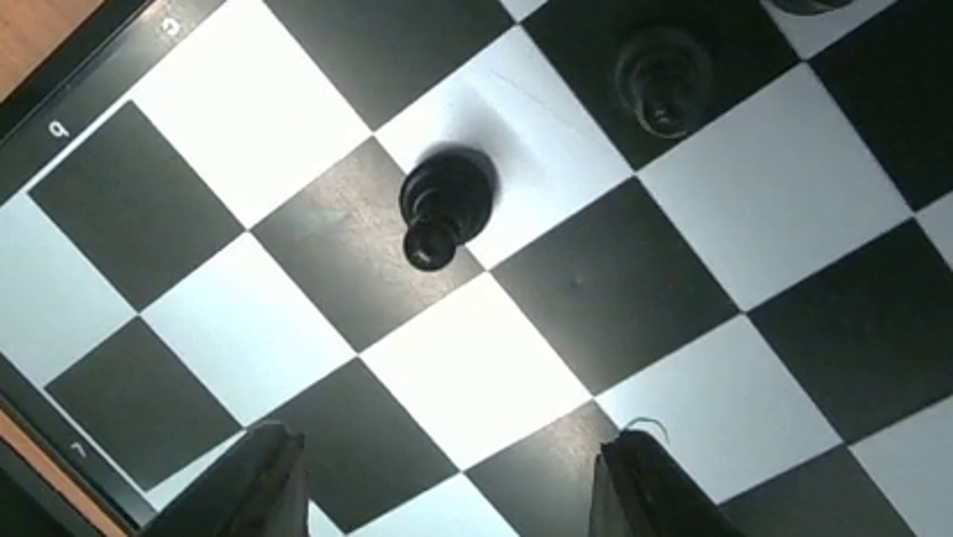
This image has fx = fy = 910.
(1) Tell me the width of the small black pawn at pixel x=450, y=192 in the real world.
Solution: 1.5cm
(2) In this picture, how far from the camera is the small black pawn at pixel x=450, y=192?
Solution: 14.6cm
